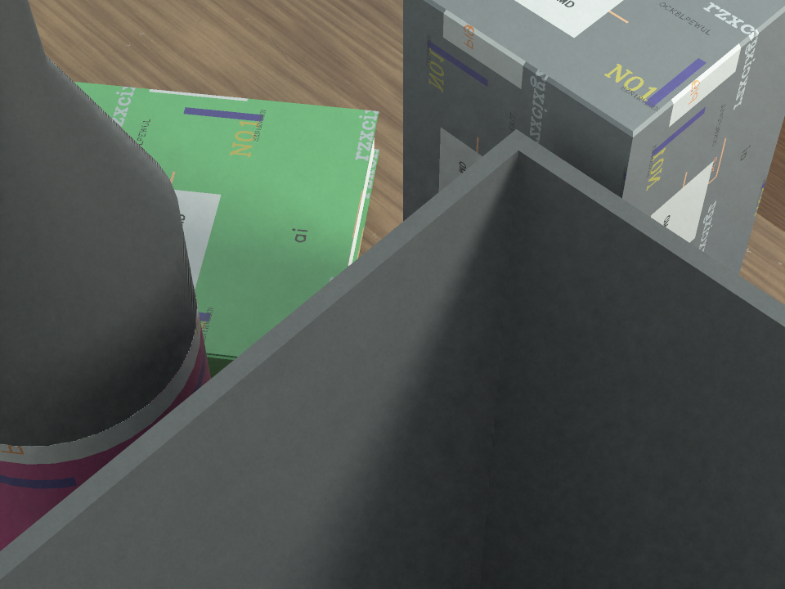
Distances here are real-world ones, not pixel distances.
What's the distance between the point at (154, 457) and the point at (157, 294)?
It comes to 2.9 inches.
How far from the point at (404, 164) is the point at (237, 200)?
Just about 7.4 inches.
depth check: the point at (522, 221) vs the point at (404, 164), which is farther
Looks like the point at (404, 164).
Which is farther from the spot the photo was taken from, the point at (97, 492) or the point at (163, 345)?
The point at (163, 345) is deeper.
From this vantage point, how far off is the point at (154, 457)?
Depth: 11.3 inches.
What is the depth value of the point at (237, 200)?
Estimated at 22.9 inches.
Estimate the distance between the camera and the point at (157, 294).
13.9 inches from the camera.
What distance separates the point at (163, 345) from the point at (522, 221)?
Approximately 3.7 inches.
